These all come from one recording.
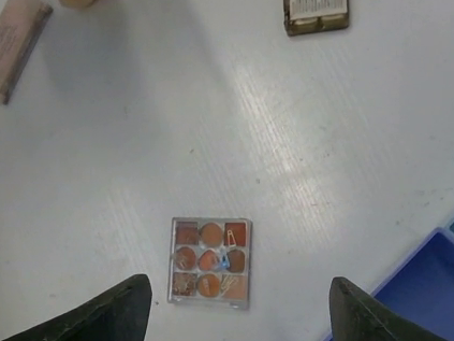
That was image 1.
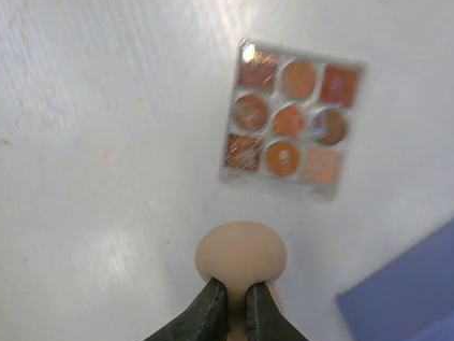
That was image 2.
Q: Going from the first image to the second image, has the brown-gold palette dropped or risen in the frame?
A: Risen.
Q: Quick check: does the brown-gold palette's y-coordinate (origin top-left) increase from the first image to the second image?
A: No.
